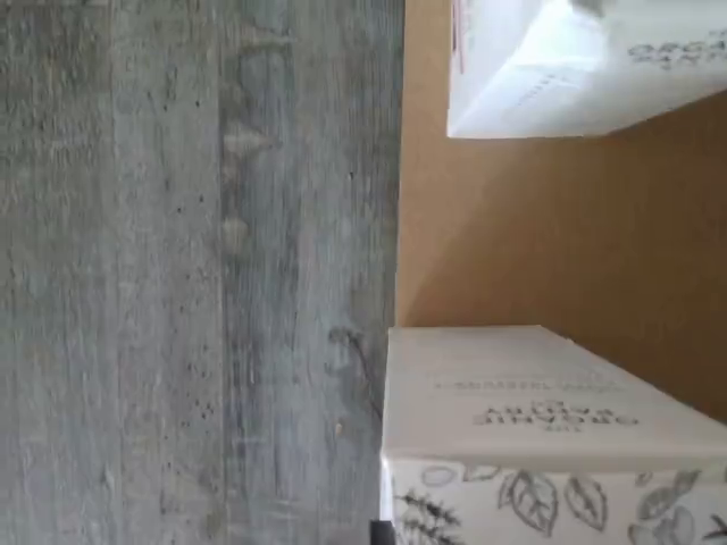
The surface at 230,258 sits 366 mm from the camera.
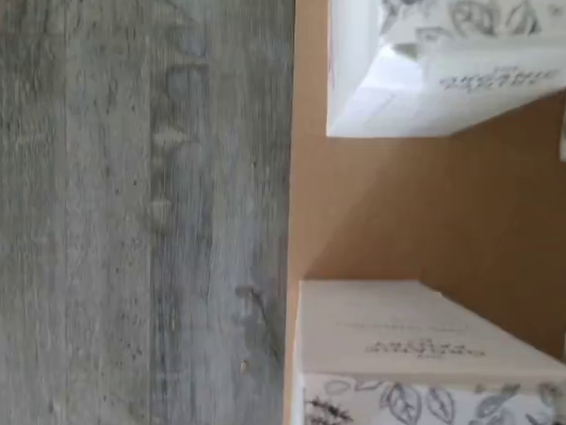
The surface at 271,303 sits 384 mm from the camera.
